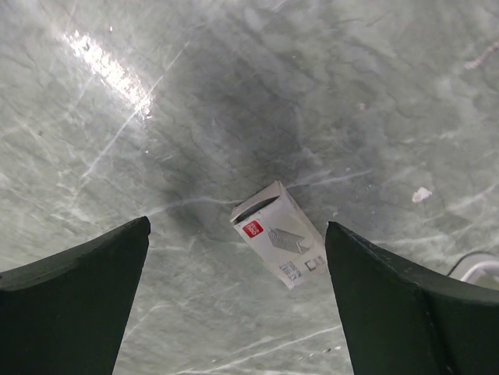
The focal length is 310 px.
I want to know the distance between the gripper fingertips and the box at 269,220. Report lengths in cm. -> Roughly 1.8 cm.
